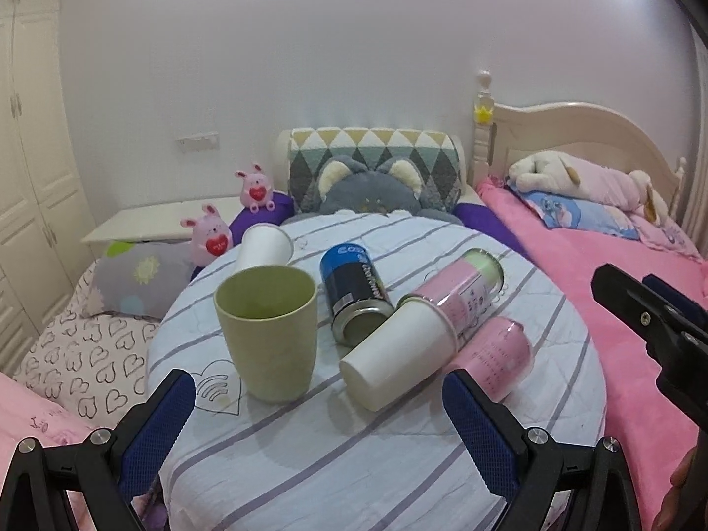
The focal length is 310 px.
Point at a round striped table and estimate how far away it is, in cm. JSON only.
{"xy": [373, 478], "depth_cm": 19.3}
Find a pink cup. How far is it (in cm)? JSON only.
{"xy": [501, 355], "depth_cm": 21.0}
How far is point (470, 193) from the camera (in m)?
1.09
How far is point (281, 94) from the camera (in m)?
1.11
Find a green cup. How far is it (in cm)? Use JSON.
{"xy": [269, 330], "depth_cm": 19.9}
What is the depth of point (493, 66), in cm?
87.4
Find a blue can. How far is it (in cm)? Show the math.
Pixel: (353, 291)
Edges: (328, 304), (380, 279)
Span in pixels = sqrt((380 - 328)^2 + (304 - 279)^2) = 58 px
Physical span ≈ 5.9 cm
Depth = focal length * physical span / span in pixels = 310 * 5.9 / 58 = 31.5 cm
